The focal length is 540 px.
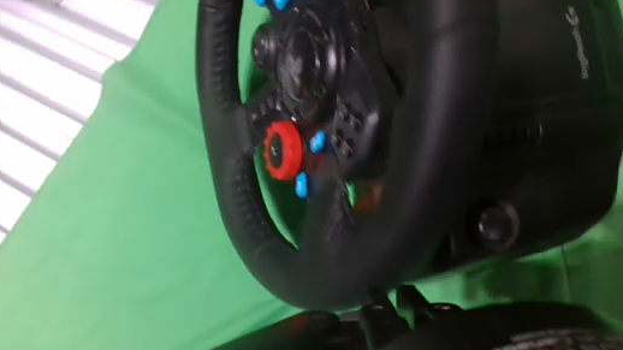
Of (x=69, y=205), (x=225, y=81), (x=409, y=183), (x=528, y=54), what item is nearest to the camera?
(x=409, y=183)

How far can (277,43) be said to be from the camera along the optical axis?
0.347 meters

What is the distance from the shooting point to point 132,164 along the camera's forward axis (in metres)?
0.515

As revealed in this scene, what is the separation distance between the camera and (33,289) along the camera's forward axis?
53.1cm

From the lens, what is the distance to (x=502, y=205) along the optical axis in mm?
337

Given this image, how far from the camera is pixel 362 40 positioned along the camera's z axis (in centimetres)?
28.8

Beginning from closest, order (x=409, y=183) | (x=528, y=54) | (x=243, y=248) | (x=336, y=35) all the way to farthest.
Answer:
1. (x=409, y=183)
2. (x=336, y=35)
3. (x=528, y=54)
4. (x=243, y=248)

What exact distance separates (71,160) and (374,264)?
39.2 centimetres

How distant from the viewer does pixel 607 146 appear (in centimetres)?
37.9

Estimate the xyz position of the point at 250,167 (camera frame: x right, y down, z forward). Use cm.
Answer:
(-4.4, -0.5, 39.5)

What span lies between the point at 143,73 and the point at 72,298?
0.227m

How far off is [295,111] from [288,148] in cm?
2.4

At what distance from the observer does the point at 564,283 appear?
42.7 centimetres

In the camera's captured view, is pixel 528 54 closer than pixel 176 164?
Yes

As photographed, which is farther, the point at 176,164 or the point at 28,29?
the point at 28,29

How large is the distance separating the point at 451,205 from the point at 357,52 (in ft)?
0.336

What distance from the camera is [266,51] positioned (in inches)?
14.01

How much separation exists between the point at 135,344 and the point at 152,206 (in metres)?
0.128

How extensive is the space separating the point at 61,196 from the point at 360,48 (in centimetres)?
37.7

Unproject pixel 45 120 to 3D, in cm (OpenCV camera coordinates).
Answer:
(-27.0, -5.5, 54.6)

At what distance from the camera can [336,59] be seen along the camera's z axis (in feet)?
0.972

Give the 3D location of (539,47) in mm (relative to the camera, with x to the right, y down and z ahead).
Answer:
(140, -78, 339)

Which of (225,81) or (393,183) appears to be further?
(225,81)
